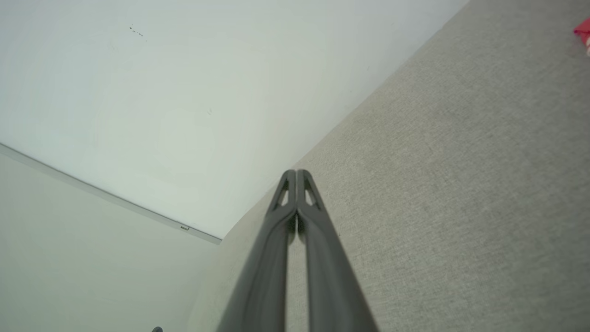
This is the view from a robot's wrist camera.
[request] What's the range from the camera to the spot at pixel 510,66 in centimeters? Answer in JSON.
[reply] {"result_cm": 20.5}
[request] Would you say the spot at pixel 102,150 or the spot at pixel 46,44 is farther from the camera? Answer in JSON.
[reply] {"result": "spot at pixel 102,150"}
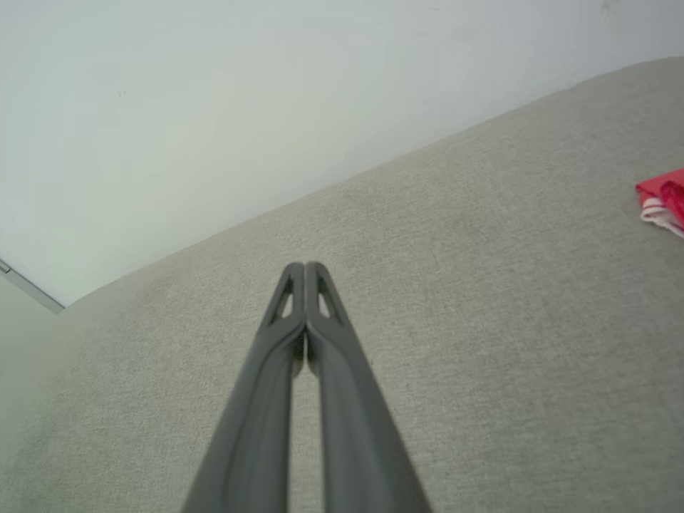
[request] What's the range from the camera to the spot at pixel 1,19 in centimeters? Answer in JSON.
[reply] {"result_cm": 49.8}
[request] Would you say the spot at pixel 421,110 or the spot at pixel 258,239 is farther from the camera? Answer in JSON.
[reply] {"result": "spot at pixel 421,110"}
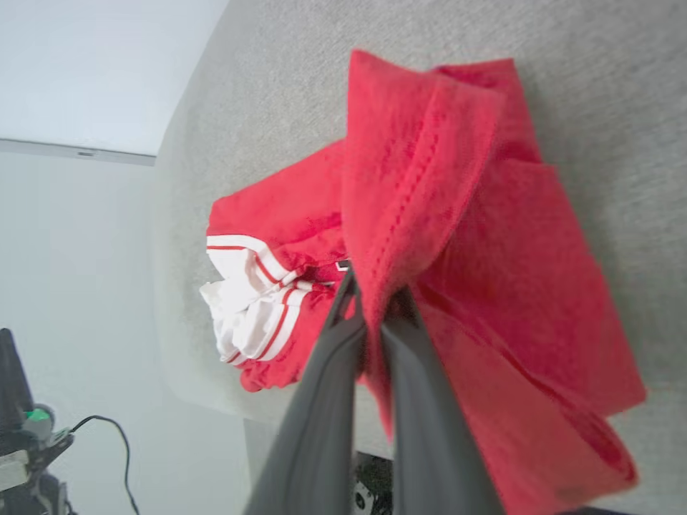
[request] What's the range from the camera to the spot at pixel 618,353 in centimeters? Answer in JSON.
[reply] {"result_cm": 12.1}
[request] Would you say the spot at pixel 494,60 or the spot at pixel 173,98 is farther from the camera? Answer in JSON.
[reply] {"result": "spot at pixel 173,98"}
